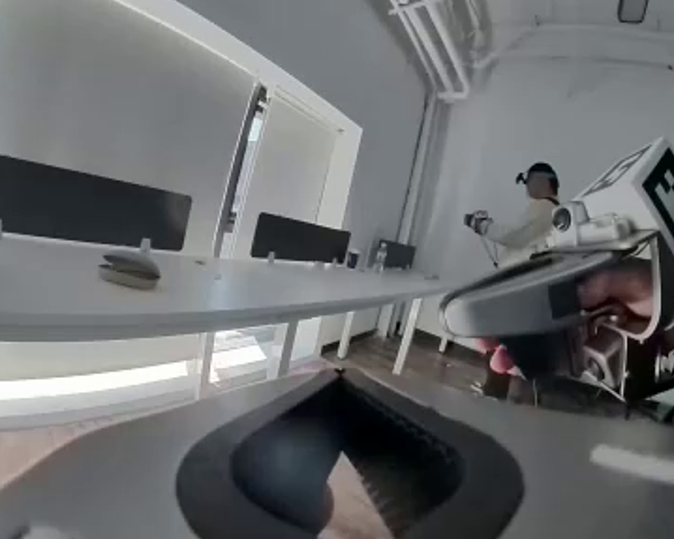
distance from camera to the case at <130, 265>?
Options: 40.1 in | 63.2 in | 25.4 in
25.4 in
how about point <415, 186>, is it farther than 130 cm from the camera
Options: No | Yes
Yes
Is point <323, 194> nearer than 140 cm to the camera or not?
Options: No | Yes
No
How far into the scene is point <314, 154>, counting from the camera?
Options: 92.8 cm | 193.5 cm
193.5 cm
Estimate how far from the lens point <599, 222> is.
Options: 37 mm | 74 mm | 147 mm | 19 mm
147 mm
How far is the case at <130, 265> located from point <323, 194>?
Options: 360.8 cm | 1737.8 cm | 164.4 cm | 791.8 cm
164.4 cm
